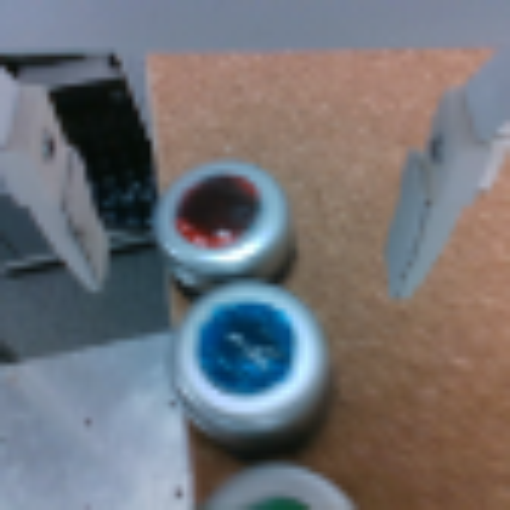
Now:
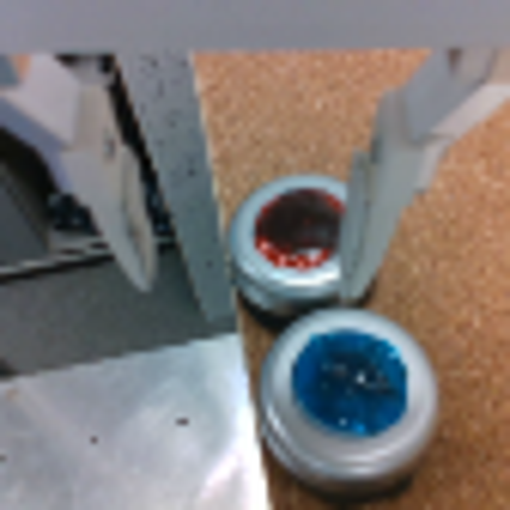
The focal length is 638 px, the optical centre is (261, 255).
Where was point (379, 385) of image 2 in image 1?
[269, 348]
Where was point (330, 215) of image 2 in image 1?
[246, 199]
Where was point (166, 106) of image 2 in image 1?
hidden
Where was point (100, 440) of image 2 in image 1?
[95, 419]
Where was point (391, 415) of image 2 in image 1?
[276, 373]
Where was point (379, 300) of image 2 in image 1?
[298, 275]
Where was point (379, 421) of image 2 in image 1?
[267, 379]
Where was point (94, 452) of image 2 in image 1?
[90, 431]
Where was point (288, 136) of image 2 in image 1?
[227, 126]
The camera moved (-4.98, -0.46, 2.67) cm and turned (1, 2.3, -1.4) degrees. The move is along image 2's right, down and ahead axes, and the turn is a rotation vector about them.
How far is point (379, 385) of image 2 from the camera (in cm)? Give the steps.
Match in image 1: (269, 348)
Lens distortion: small
Corrected for the turn = (269, 348) rotated by (-1, -2.3, 1.4) degrees = (241, 359)
Shift in x = 241 − 379 = -138 px
Pixels from centre = 241 − 261 = -20 px
Depth = (focal length × move right − pixels from centre × move ahead) / shift = (638 × (-4.98) − (-20) × 2.67) / (-138) = (-3177.24 − (-53.4)) / (-138) = -3123.84 / (-138) = 22.6 cm
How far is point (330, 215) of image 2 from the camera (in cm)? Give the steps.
Match in image 1: (246, 199)
Lens distortion: small
Corrected for the turn = (246, 199) rotated by (-1, -2.3, 1.4) degrees = (222, 209)
Shift in x = 222 − 330 = -108 px
Pixels from centre = 222 − 261 = -39 px
Depth = (focal length × move right − pixels from centre × move ahead) / shift = (638 × (-4.98) − (-39) × 2.67) / (-108) = (-3177.24 − (-104.13)) / (-108) = -3073.11 / (-108) = 28.5 cm
